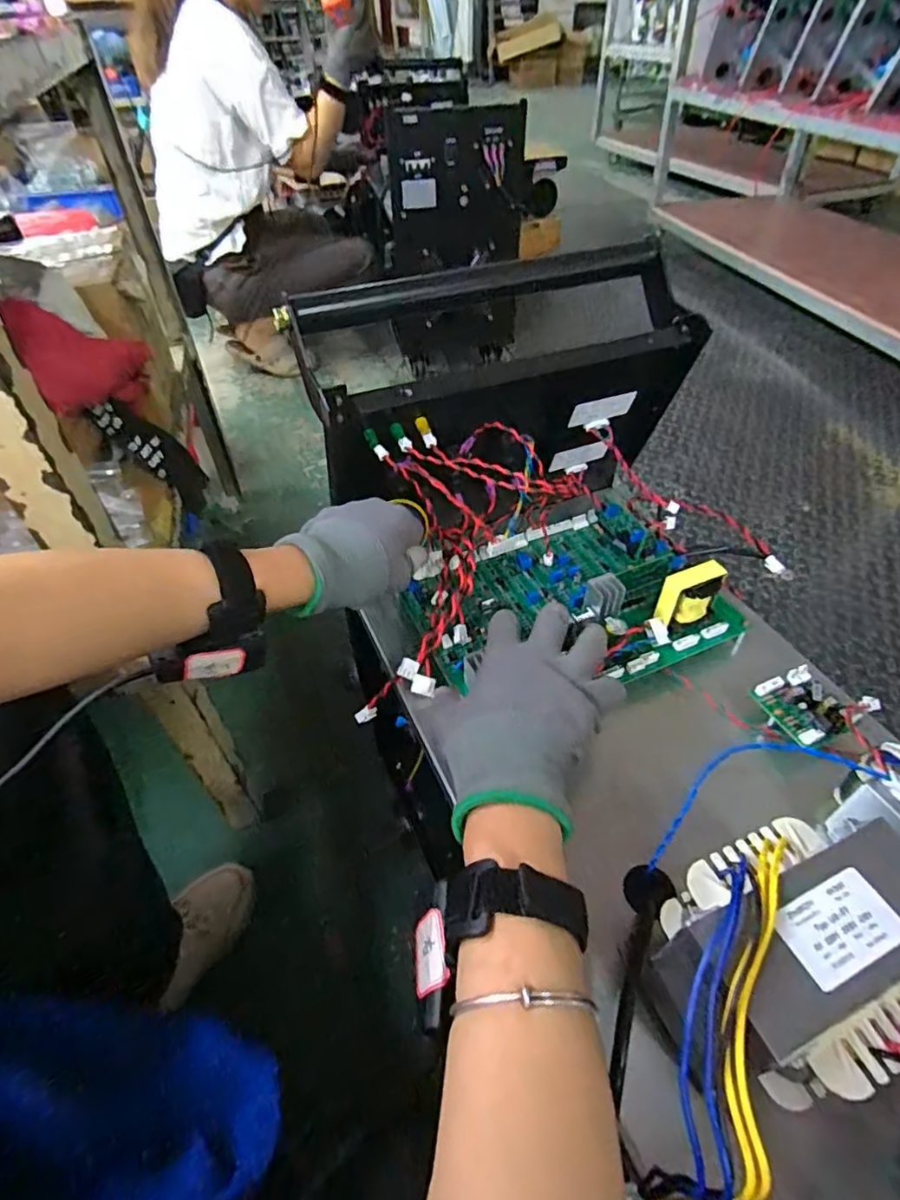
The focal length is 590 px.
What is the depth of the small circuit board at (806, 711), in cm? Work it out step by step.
Edge pixels: (780, 675), (822, 746)
Actual span ≈ 5.8 cm
Span in pixels = √((822 − 780)² + (746 − 675)²) = 82 px
Depth = focal length × actual span / span in pixels = 590 × 5.8 / 82 = 41.7 cm
